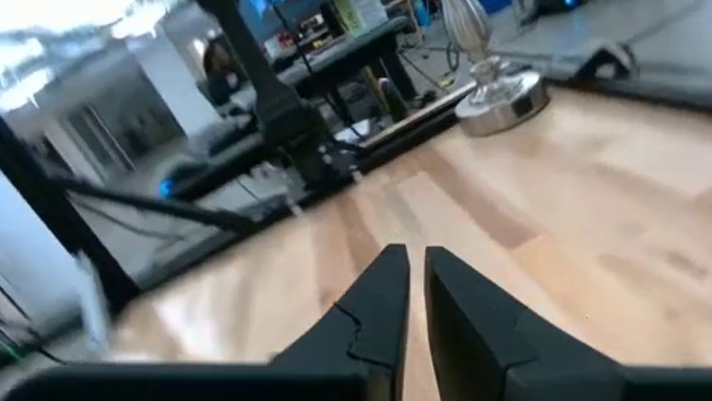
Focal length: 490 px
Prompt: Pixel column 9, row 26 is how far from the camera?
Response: ~4.118 m

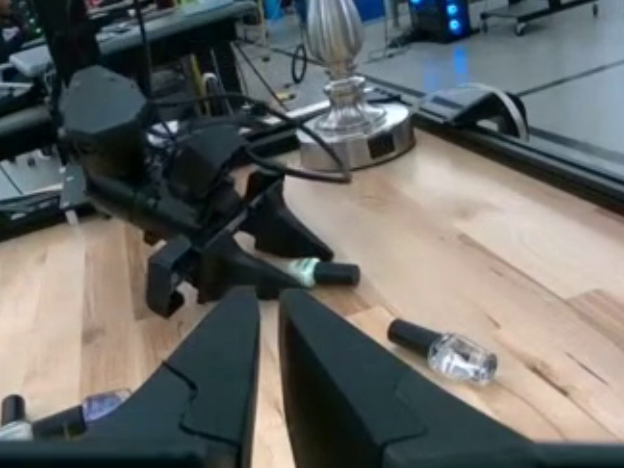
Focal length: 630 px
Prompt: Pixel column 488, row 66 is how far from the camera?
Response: ~4.387 m

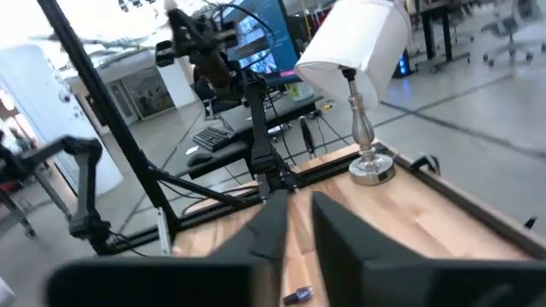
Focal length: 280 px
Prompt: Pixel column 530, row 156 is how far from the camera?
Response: ~2.074 m

